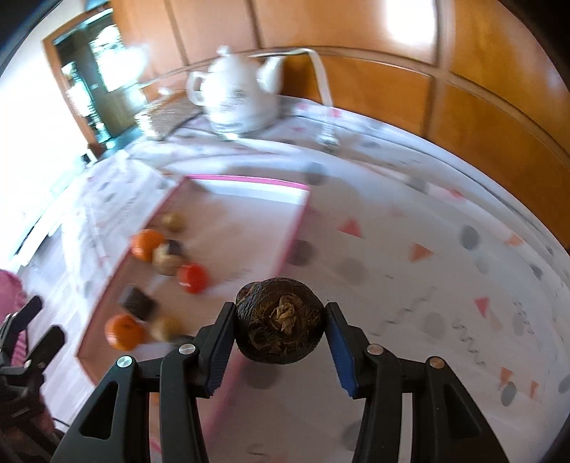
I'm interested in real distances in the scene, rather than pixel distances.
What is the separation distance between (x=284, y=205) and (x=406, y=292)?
0.540 feet

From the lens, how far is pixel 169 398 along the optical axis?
49mm

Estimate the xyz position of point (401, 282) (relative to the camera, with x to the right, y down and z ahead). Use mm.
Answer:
(120, 33, 192)

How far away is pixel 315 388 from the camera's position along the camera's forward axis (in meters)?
0.151

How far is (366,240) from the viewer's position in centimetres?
22.2

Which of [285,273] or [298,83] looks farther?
[298,83]

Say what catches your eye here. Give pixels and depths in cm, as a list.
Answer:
- dark brown round fruit (280, 331): 10.0 cm
- pink-rimmed tray (296, 228): 20.9 cm

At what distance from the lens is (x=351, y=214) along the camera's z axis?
242 millimetres

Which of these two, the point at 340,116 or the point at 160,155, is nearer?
the point at 340,116

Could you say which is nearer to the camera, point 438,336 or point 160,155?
point 438,336

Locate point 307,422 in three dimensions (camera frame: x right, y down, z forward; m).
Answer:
(0.022, 0.140, 0.134)

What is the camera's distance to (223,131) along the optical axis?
38.8 cm

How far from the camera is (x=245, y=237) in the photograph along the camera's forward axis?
0.785ft

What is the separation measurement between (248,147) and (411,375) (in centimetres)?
37.3

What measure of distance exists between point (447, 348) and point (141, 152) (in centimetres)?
73.2

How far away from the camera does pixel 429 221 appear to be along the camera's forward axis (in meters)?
0.219

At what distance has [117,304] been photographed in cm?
21.3

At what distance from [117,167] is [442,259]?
74.7cm
